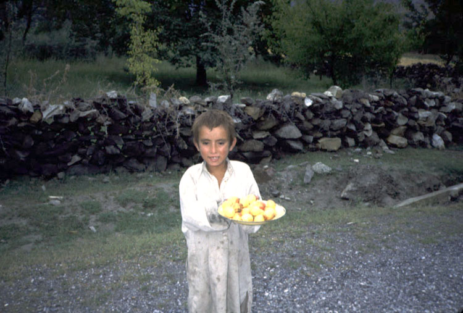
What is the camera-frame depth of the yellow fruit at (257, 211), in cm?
230.1
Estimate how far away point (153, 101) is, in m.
7.582
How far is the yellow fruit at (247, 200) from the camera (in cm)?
239.1
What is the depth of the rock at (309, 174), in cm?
746.5
